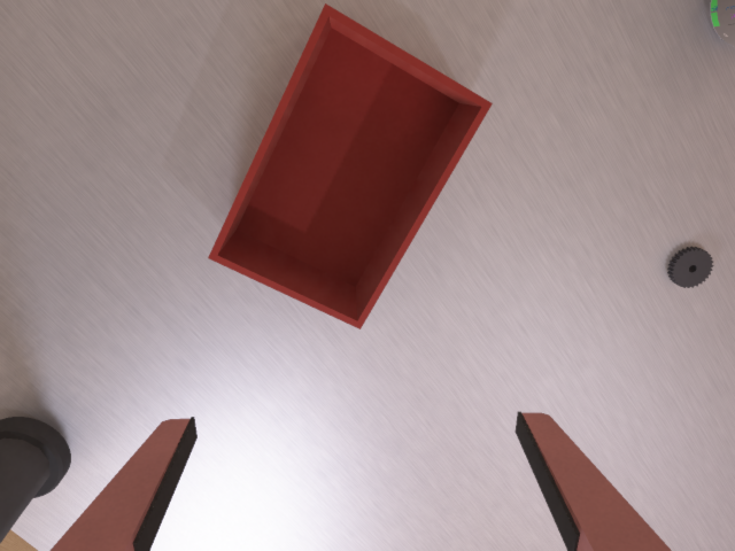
Looking at the surface at [16, 47] and the gear at [687, 261], what sits nearer the lens is the surface at [16, 47].
The estimated depth of the bin at [347, 170] from the camera is 46.0 centimeters.
The distance between the camera and the surface at [295, 262] comes out to 47.5 centimeters.
